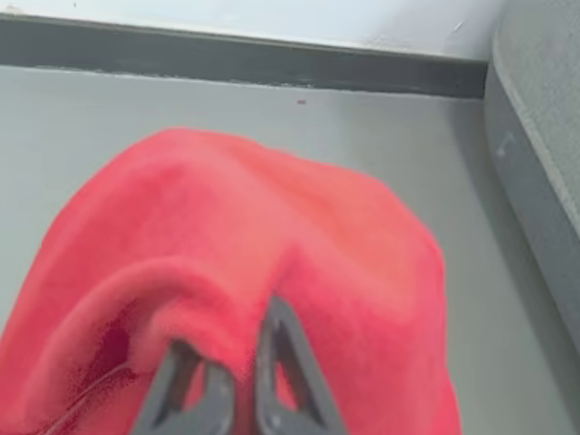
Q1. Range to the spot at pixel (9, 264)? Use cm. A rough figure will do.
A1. 51 cm

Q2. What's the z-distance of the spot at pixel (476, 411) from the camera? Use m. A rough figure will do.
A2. 0.58 m

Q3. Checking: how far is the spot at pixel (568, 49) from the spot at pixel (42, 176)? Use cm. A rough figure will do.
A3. 42 cm

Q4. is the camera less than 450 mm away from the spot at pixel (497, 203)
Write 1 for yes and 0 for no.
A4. 0

